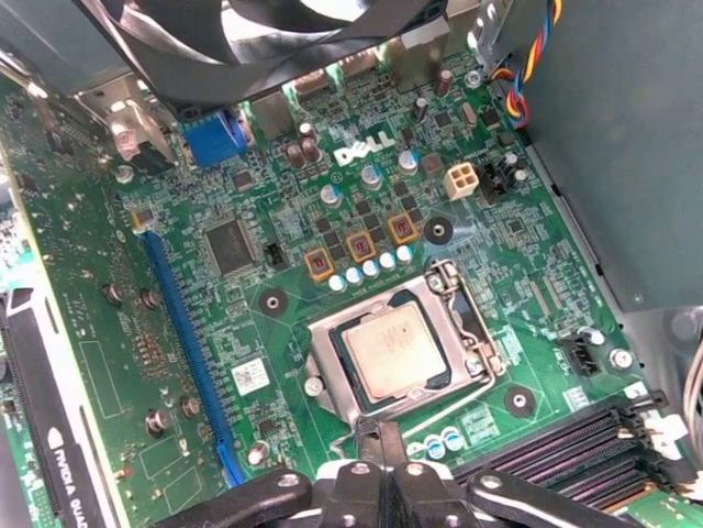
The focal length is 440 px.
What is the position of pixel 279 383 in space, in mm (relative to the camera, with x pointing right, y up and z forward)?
(-29, -46, 174)

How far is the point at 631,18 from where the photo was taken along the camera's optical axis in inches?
4.74

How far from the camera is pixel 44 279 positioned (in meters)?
0.108

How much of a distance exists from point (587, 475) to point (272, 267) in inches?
5.61

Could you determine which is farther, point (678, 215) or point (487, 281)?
point (487, 281)

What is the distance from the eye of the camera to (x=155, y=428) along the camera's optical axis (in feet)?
0.411

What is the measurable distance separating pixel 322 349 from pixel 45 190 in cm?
10.5

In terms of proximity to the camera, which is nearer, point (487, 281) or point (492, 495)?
point (492, 495)

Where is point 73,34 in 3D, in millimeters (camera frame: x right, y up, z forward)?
(-85, 71, 130)

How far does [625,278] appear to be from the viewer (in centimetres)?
17.2

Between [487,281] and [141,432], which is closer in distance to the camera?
[141,432]

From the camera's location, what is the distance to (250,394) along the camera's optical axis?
0.174 meters

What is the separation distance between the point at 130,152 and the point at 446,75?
5.16 inches

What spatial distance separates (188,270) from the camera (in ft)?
0.598

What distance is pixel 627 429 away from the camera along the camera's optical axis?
0.159 metres

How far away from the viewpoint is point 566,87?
157 mm

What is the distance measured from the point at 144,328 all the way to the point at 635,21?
0.174 m

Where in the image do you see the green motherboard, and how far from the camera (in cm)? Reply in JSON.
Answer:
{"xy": [99, 275], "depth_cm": 13.1}

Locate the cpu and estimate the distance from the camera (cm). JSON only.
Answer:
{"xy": [390, 350], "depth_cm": 16.8}
